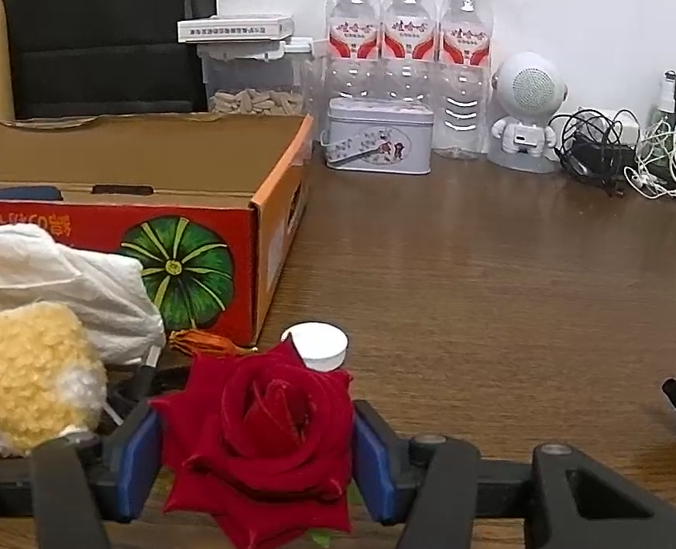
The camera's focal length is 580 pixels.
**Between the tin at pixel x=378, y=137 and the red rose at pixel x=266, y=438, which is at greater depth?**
tin

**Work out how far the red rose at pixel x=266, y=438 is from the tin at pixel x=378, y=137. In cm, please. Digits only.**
46.5

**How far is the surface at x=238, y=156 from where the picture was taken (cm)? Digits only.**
45.3

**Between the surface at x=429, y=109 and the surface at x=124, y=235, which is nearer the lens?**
surface at x=124, y=235

